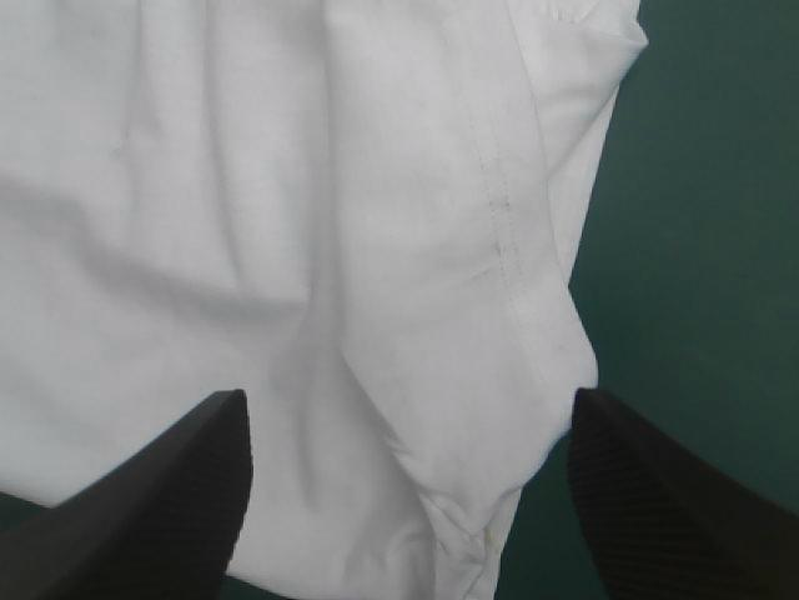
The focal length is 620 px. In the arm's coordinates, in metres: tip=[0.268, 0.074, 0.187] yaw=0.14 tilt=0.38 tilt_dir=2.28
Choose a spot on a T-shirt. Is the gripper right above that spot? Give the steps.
T-shirt: at (189, 188)
Spot straight below the gripper: (460, 349)
Offset right in the picture ≈ -0.111 m
Offset up in the picture ≈ 0.058 m
Picture right, in the arm's axes = (cos(yaw), sin(yaw)) = (cos(0.14), sin(0.14)) = (0.990, 0.140)
Picture up, in the arm's axes = (-sin(yaw), cos(yaw)) = (-0.140, 0.990)
Move = offset right · picture right + offset up · picture up = -0.111 · (0.990, 0.140) + 0.058 · (-0.140, 0.990) = (-0.118, 0.042) m
Goal = tip + move = (0.268, 0.074) + (-0.118, 0.042) = (0.150, 0.116) m
Length of the move = √((-0.118)² + 0.042²) = 0.125 m
Lined up (within 0.02 m)? 0.125 ≥ 0.02, so no
